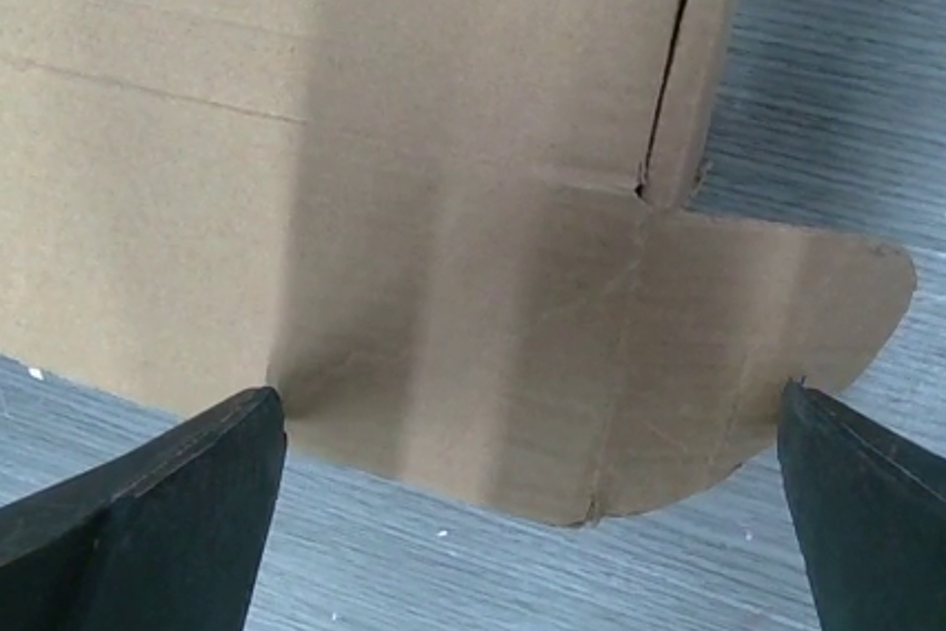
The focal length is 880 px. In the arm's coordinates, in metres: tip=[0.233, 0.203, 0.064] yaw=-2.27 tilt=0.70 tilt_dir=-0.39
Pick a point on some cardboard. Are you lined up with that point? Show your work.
Cardboard: pixel (287, 69)
Spot straight below the gripper: (521, 401)
Error right in the image: about -0.034 m
Error up in the image: about 0.055 m
Image right, in the arm's axes = (cos(yaw), sin(yaw)) = (cos(-2.27), sin(-2.27)) = (-0.644, -0.765)
Image up, in the arm's axes = (-sin(yaw), cos(yaw)) = (0.765, -0.644)
Move = error right * image right + error up * image up = -0.034 * (-0.644, -0.765) + 0.055 * (0.765, -0.644) = (0.064, -0.009) m
Goal = tip + move = (0.233, 0.203) + (0.064, -0.009) = (0.297, 0.194) m
Distance to move = sqrt(0.064^2 + (-0.009)^2) = 0.065 m
Lined up (within 0.02 m)? 0.065 >= 0.02, so no
